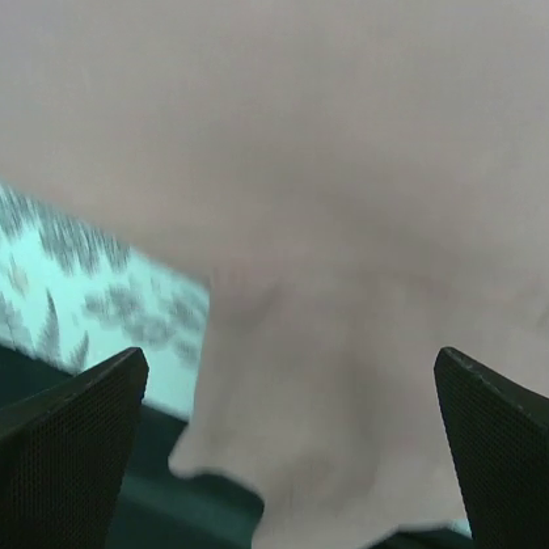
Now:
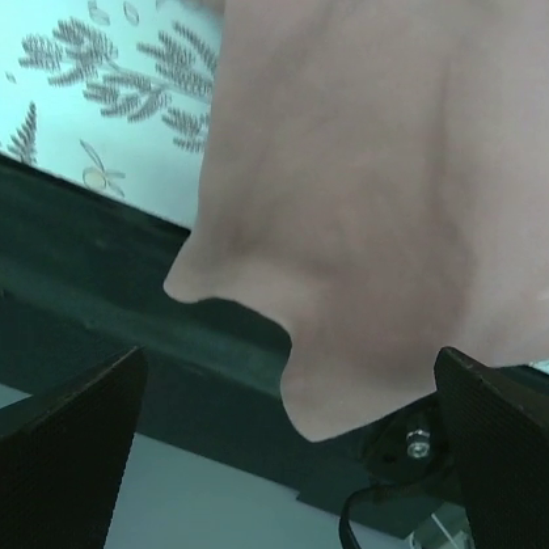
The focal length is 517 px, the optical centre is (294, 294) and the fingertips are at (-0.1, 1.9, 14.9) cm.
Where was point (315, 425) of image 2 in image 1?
out of view
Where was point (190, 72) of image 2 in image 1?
[191, 317]
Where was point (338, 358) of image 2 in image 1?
[298, 519]
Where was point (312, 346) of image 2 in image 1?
[279, 508]
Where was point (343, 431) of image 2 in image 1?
out of view
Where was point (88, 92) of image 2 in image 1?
[124, 326]
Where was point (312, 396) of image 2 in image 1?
out of view
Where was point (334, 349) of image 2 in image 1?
[296, 511]
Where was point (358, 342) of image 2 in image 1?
[313, 506]
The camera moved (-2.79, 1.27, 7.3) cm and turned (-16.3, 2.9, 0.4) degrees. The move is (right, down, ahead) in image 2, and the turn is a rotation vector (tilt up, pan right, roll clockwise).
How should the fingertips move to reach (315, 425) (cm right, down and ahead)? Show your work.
Same point in image 1: out of view, so can't triangulate
Estimated depth ≈ 18.7 cm
Right of the camera = (x - centre x) · depth / focal length = (315 - 294) · 18.7 / 517 = 0.8 cm
Down from the camera = (y - centre y) · depth / focal length = (425 - 294) · 18.7 / 517 = 4.7 cm
Offset = (right, down, depth) - fingertips = (0.8, 4.7, 18.7) - (-0.1, 1.9, 14.9) = (0.9, 2.8, 3.8) cm
Is that point where the fingertips would close? no
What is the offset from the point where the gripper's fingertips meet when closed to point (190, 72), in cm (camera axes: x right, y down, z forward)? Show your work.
Same point in image 1: (191, 317)
Lens distortion: small
Corrected for the turn = (191, 317) rotated by (16.3, -2.9, -0.4) degrees = (160, 168)
Parallax in y = 168 - 72 = 96 px
Pixels from centre = 168 - 294 = -126 px
Depth = (focal length · move down - pixels from centre · move ahead) / parallax = (517 · 1.27 - (-126) · 7.3) / 96 = (656.59 - (-919.8)) / 96 = 1576.39 / 96 = 16.4 cm
Right of the camera = (x - centre x) · depth / focal length = (190 - 294) · 16.4 / 517 = -3.3 cm
Down from the camera = (y - centre y) · depth / focal length = (72 - 294) · 16.4 / 517 = -7.0 cm
Offset = (right, down, depth) - fingertips = (-3.3, -7.0, 16.4) - (-0.1, 1.9, 14.9) = (-3.2, -8.9, 1.5) cm
Is that point where the fingertips would close? no
